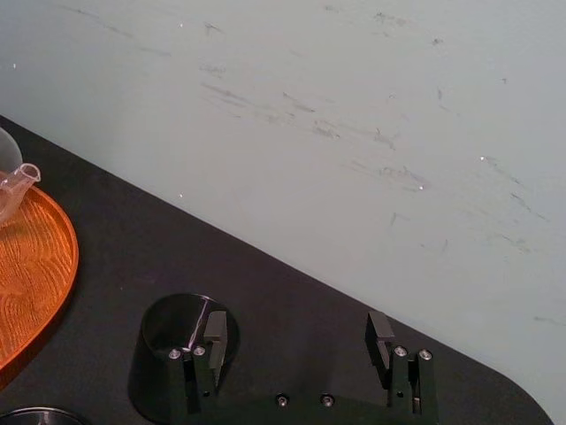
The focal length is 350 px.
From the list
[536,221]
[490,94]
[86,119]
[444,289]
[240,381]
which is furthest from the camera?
[86,119]

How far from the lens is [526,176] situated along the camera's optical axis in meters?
0.34

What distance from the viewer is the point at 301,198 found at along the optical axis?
1.368 feet

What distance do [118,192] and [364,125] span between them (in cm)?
31.6

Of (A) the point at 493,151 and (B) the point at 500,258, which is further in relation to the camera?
(B) the point at 500,258

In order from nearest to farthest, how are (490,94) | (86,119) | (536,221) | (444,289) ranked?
(490,94) < (536,221) < (444,289) < (86,119)

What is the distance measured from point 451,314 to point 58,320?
400 mm

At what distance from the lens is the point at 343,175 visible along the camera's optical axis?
0.39 meters

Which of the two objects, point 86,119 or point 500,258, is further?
point 86,119

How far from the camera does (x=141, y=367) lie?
219 mm

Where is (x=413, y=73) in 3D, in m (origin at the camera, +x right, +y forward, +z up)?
(0.125, 0.337, 0.141)

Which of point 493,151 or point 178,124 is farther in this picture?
point 178,124

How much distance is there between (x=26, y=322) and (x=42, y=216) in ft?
0.46

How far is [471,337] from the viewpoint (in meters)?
0.41

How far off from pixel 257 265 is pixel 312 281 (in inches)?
2.80

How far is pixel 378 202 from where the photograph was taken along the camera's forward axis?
390mm

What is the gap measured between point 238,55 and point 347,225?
0.745 feet

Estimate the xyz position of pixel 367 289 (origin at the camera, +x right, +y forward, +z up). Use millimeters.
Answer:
(102, 431, -88)

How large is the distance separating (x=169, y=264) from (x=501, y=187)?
350 millimetres

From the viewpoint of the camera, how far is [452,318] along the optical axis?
0.41 m

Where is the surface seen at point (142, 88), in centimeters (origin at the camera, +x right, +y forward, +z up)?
(-17.7, 43.1, 16.2)

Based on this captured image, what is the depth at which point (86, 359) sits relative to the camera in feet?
0.81

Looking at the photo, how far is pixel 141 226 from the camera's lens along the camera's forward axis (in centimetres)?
40.3
